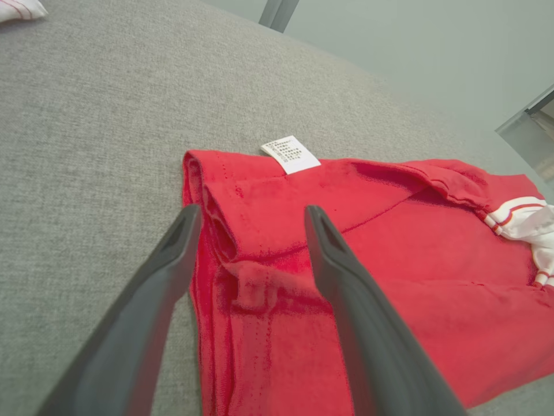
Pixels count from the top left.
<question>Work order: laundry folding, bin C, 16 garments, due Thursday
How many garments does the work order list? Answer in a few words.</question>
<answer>16 garments</answer>
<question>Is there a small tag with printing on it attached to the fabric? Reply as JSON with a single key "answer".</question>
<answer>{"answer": "yes"}</answer>
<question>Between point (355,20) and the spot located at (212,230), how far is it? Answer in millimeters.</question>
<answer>around 764mm</answer>
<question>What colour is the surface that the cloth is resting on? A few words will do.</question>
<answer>Grey</answer>
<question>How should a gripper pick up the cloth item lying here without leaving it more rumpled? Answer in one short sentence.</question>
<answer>Pinch it gently by an edge and lift slowly so the folds don't bunch up.</answer>
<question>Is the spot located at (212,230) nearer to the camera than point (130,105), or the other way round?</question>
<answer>the spot located at (212,230)</answer>
